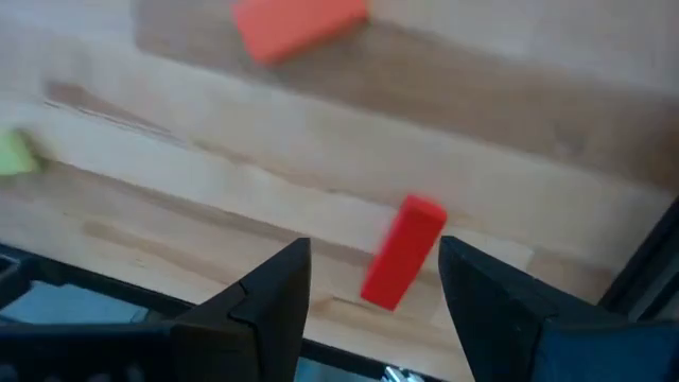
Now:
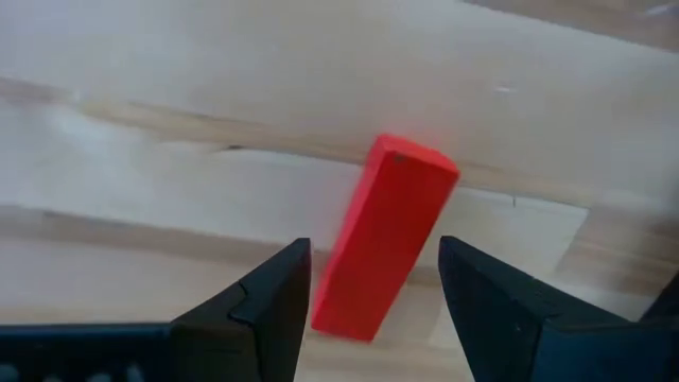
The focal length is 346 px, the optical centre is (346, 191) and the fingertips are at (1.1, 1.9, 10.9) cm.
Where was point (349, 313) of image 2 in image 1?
[380, 291]
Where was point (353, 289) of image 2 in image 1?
[384, 276]
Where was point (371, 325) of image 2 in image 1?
[393, 300]
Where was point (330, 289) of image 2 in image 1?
[373, 276]
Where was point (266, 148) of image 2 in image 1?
[348, 193]
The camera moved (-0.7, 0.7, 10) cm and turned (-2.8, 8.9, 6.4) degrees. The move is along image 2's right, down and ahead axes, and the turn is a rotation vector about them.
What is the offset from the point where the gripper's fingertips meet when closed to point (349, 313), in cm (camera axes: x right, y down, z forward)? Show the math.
Same point in image 1: (380, 291)
Lens distortion: small
Corrected for the turn = (380, 291) rotated by (2.8, -8.9, -6.4) degrees = (336, 271)
Disparity in y = 271 - 313 = -42 px
Pixels from centre = 271 - 191 = 80 px
Depth = (focal length * move down - pixels from centre * move ahead) / disparity = (346 * 0.7 - 80 * 10) / (-42) = (242.2 - 800) / (-42) = -557.8 / (-42) = 13.3 cm
Right of the camera = (x - centre x) * depth / focal length = (349 - 346) * 13.3 / 346 = 0.1 cm
Down from the camera = (y - centre y) * depth / focal length = (313 - 191) * 13.3 / 346 = 4.7 cm
Offset = (right, down, depth) - fingertips = (0.1, 4.7, 13.3) - (1.1, 1.9, 10.9) = (-1.0, 2.8, 2.4) cm
Would closing now pinch that exact spot? no
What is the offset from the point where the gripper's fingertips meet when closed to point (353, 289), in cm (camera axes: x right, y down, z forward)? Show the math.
Same point in image 1: (384, 276)
Lens distortion: small
Corrected for the turn = (384, 276) rotated by (2.8, -8.9, -6.4) degrees = (338, 256)
Disparity in y = 256 - 289 = -33 px
Pixels from centre = 256 - 191 = 65 px
Depth = (focal length * move down - pixels from centre * move ahead) / disparity = (346 * 0.7 - 65 * 10) / (-33) = (242.2 - 650) / (-33) = -407.8 / (-33) = 12.4 cm
Right of the camera = (x - centre x) * depth / focal length = (353 - 346) * 12.4 / 346 = 0.3 cm
Down from the camera = (y - centre y) * depth / focal length = (289 - 191) * 12.4 / 346 = 3.5 cm
Offset = (right, down, depth) - fingertips = (0.3, 3.5, 12.4) - (1.1, 1.9, 10.9) = (-0.8, 1.6, 1.5) cm
Would closing now pinch that exact spot? no
